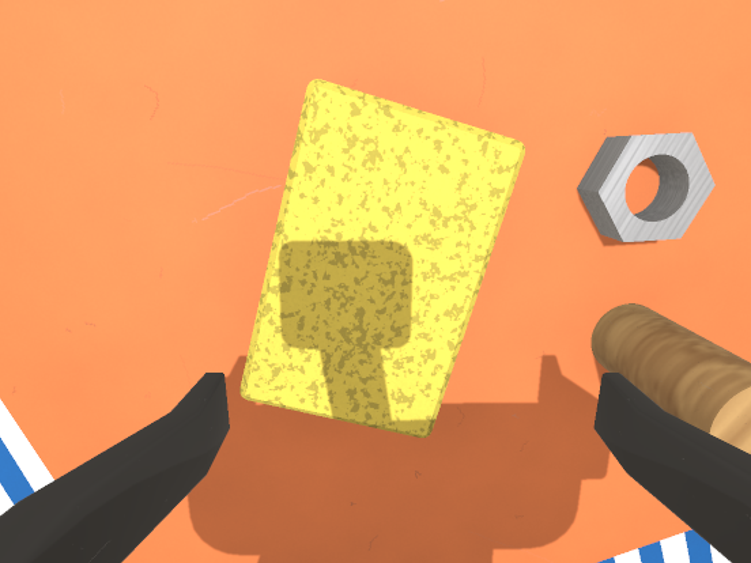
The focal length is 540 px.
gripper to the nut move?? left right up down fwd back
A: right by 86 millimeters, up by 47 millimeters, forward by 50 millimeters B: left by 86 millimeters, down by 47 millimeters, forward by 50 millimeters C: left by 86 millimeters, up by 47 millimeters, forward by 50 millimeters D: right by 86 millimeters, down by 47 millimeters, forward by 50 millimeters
A
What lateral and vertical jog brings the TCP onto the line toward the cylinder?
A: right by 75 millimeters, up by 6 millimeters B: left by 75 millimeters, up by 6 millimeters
A
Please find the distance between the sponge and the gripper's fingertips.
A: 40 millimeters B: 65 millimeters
A
